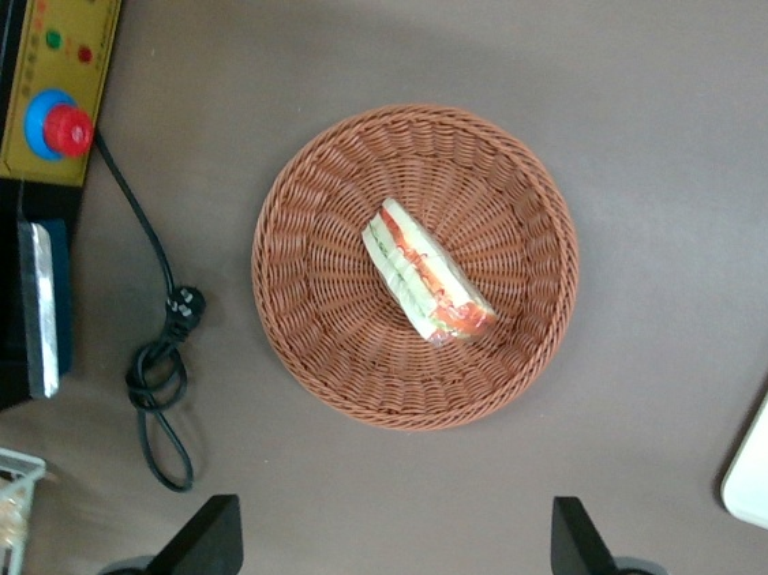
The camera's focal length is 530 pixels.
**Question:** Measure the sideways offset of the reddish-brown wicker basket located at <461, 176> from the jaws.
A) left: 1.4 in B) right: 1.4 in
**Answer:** B

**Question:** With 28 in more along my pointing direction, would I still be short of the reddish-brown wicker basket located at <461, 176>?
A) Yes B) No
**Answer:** B

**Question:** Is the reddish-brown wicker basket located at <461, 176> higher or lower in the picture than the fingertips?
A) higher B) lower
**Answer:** A

